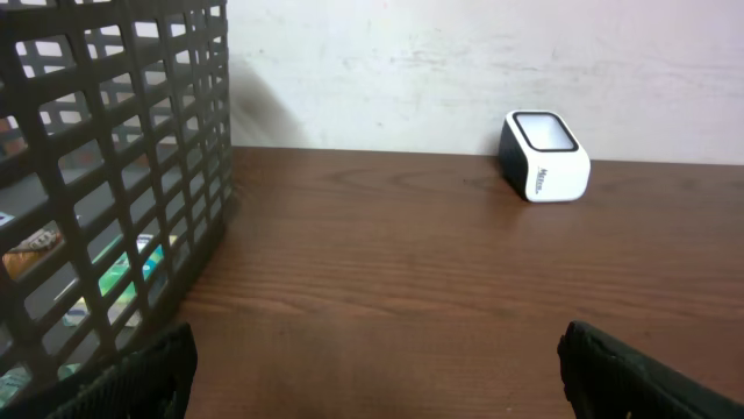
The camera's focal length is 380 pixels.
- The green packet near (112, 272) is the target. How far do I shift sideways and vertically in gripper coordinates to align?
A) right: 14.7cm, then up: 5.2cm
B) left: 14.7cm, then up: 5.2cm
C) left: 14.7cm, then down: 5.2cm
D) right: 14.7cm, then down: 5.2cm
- C) left: 14.7cm, then down: 5.2cm
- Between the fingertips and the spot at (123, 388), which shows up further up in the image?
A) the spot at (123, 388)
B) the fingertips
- B) the fingertips
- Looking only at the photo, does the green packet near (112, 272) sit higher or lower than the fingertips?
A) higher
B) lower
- A) higher
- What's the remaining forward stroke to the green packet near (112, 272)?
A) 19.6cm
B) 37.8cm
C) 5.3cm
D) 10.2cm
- D) 10.2cm
